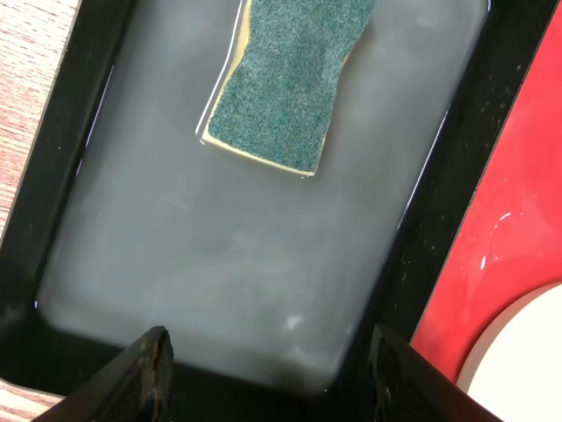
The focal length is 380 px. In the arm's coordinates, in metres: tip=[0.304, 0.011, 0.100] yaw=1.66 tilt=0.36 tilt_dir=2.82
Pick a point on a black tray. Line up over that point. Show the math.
Black tray: at (41, 358)
Going straight down, the gripper lands at: (239, 248)
Gap right in the image ≈ -0.093 m
Gap up in the image ≈ -0.045 m
Image right, in the arm's axes = (cos(yaw), sin(yaw)) = (cos(1.66), sin(1.66)) = (-0.089, 0.996)
Image up, in the arm's axes = (-sin(yaw), cos(yaw)) = (-0.996, -0.089)
Move = gap right * image right + gap up * image up = -0.093 * (-0.089, 0.996) + (-0.045) * (-0.996, -0.089) = (0.053, -0.089) m
Target = tip + move = (0.304, 0.011) + (0.053, -0.089) = (0.357, -0.078) m
Distance to move = sqrt(0.053^2 + (-0.089)^2) = 0.104 m
Already lined up (within 0.02 m)? 0.104 >= 0.02, so no
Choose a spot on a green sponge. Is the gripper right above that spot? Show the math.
Green sponge: at (269, 116)
Going straight down, the gripper lands at: (239, 248)
Gap right in the image ≈ 0.011 m
Gap up in the image ≈ 0.066 m
Image right, in the arm's axes = (cos(yaw), sin(yaw)) = (cos(1.66), sin(1.66)) = (-0.089, 0.996)
Image up, in the arm's axes = (-sin(yaw), cos(yaw)) = (-0.996, -0.089)
Move = gap right * image right + gap up * image up = 0.011 * (-0.089, 0.996) + 0.066 * (-0.996, -0.089) = (-0.067, 0.005) m
Target = tip + move = (0.304, 0.011) + (-0.067, 0.005) = (0.237, 0.016) m
Distance to move = sqrt((-0.067)^2 + 0.005^2) = 0.067 m
Lined up (within 0.02 m)? 0.067 >= 0.02, so no
